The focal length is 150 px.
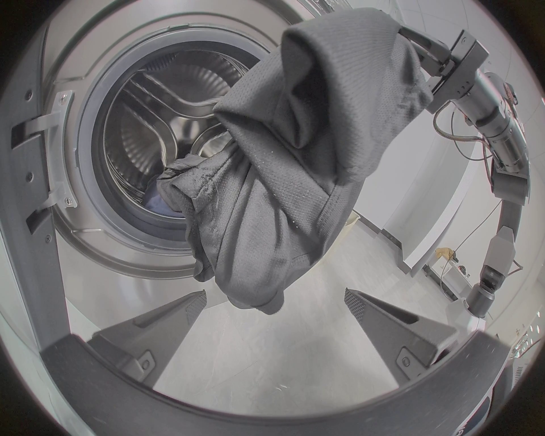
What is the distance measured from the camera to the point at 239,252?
9.0 centimetres

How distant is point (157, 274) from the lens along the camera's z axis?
21.9 cm

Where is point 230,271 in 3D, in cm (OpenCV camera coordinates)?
(-2.7, 3.5, 9.1)

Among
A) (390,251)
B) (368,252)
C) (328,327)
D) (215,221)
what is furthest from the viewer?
(390,251)

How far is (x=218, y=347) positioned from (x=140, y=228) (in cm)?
40.4

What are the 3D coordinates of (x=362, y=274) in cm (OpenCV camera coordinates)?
(67.6, 42.2, 95.4)

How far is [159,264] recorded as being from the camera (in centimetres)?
21.3

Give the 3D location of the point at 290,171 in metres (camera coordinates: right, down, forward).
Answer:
(0.011, -0.027, 0.083)

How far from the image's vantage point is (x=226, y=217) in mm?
94

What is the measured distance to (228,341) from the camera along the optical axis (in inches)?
14.22

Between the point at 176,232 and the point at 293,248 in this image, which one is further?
the point at 176,232

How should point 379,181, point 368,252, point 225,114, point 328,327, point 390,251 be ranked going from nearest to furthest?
point 225,114 → point 328,327 → point 368,252 → point 390,251 → point 379,181

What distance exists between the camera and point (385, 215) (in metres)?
1.980

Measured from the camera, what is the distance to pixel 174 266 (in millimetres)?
236

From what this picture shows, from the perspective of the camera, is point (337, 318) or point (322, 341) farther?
point (337, 318)

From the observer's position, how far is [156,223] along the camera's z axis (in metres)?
0.231

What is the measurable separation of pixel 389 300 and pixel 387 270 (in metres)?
0.468

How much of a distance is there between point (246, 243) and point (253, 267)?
16mm

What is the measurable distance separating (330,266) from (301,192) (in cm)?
94.7

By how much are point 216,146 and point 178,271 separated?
1.264ft

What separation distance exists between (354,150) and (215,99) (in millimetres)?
460

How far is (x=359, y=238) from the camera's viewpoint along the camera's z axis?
5.036 feet
